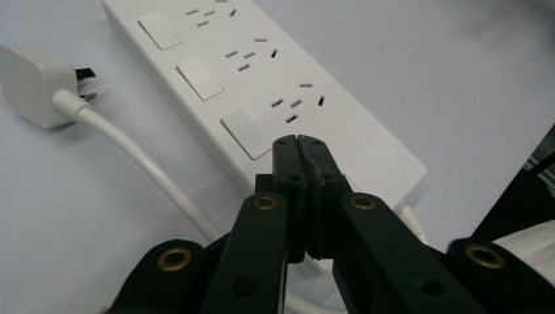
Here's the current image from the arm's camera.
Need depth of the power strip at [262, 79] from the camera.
~17 centimeters

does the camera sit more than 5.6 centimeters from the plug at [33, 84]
yes

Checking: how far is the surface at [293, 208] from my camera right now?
~8 centimeters

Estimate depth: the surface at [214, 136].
~15 centimeters

